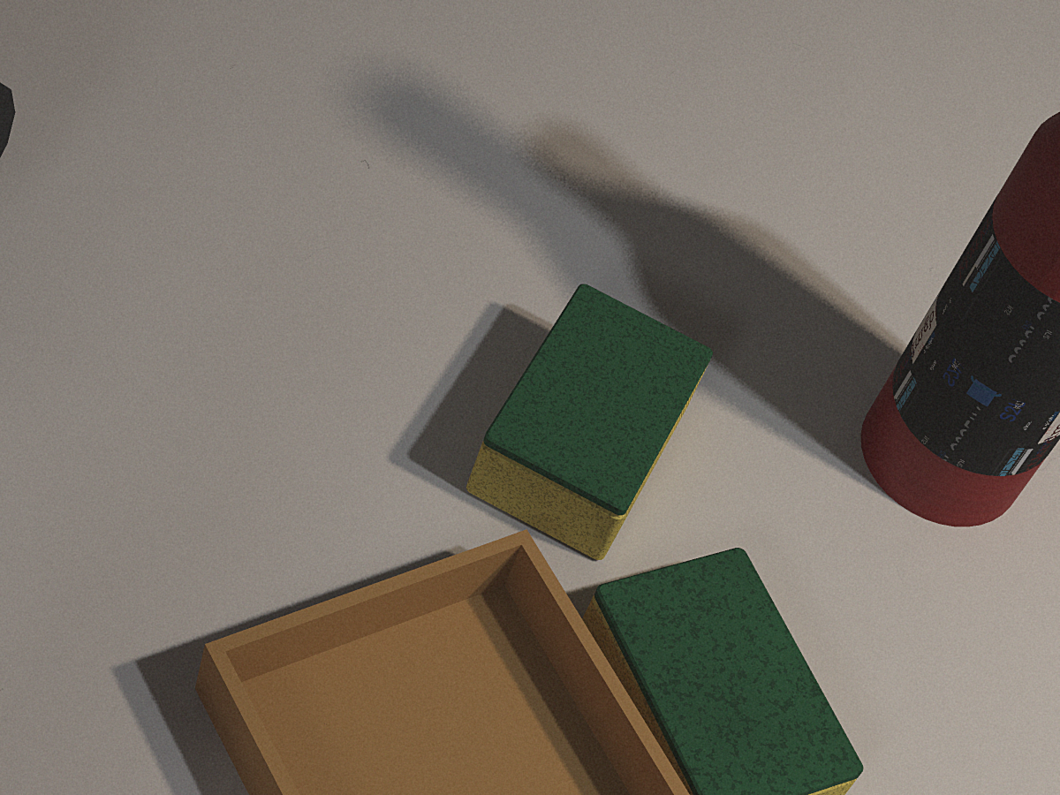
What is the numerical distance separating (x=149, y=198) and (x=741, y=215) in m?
0.281

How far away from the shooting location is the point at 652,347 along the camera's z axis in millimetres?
926

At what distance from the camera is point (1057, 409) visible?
2.932 ft

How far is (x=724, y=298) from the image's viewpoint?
1.009 meters

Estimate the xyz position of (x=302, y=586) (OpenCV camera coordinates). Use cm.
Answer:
(-9.0, 7.5, 86.4)

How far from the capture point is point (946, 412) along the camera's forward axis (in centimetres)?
91.0

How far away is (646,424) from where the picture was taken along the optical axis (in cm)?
90.0

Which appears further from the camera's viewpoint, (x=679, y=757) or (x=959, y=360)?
(x=959, y=360)

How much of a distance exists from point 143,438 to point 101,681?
114mm

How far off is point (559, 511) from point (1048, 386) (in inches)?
8.02

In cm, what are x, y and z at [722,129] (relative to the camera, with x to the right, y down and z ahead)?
(9.5, -13.2, 107.6)

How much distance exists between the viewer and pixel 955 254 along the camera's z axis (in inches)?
41.77

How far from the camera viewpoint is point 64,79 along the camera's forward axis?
99.5cm

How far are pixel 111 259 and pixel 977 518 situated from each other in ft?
1.290

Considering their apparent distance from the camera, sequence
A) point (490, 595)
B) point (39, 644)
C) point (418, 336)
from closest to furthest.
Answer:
1. point (39, 644)
2. point (490, 595)
3. point (418, 336)

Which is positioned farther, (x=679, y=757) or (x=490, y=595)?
(x=490, y=595)

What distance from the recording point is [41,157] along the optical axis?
3.162ft
